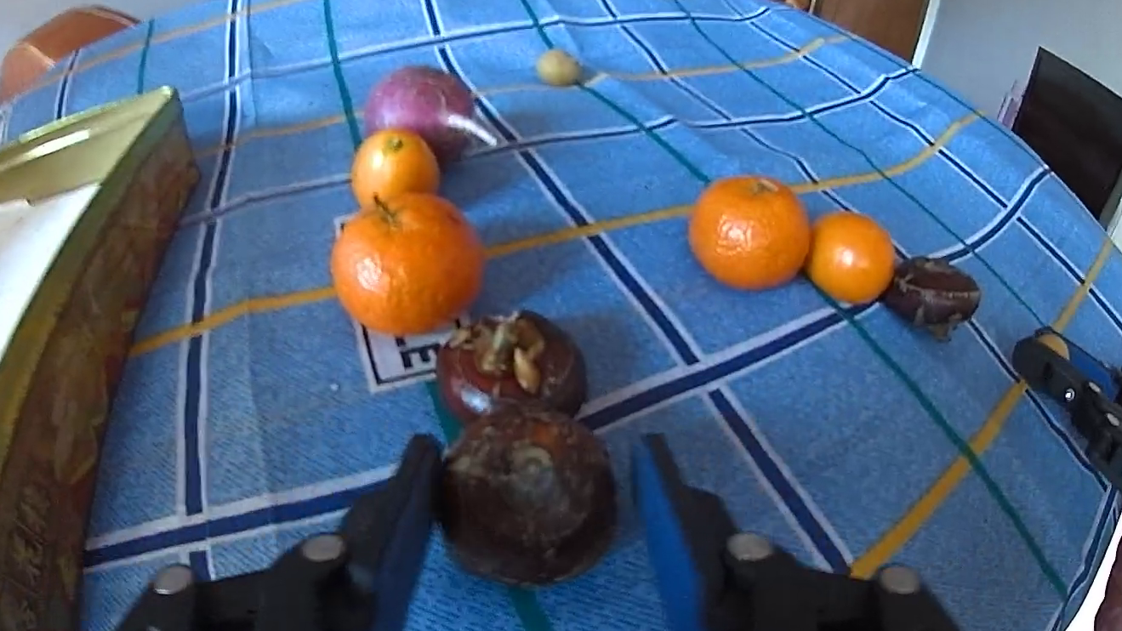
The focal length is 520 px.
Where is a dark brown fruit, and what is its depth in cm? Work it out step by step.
Location: (525, 494)
Edges: (438, 495), (615, 495)
Apparent span = 615 - 438 = 177 px
Physical span ≈ 3.7 cm
Depth = focal length × physical span / apparent span = 520 × 3.7 / 177 = 10.9 cm
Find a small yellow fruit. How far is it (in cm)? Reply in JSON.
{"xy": [558, 68], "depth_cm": 32.0}
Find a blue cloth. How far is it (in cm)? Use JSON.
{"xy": [828, 421], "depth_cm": 14.7}
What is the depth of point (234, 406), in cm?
13.7
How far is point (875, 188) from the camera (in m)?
0.27
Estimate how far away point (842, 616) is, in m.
0.06
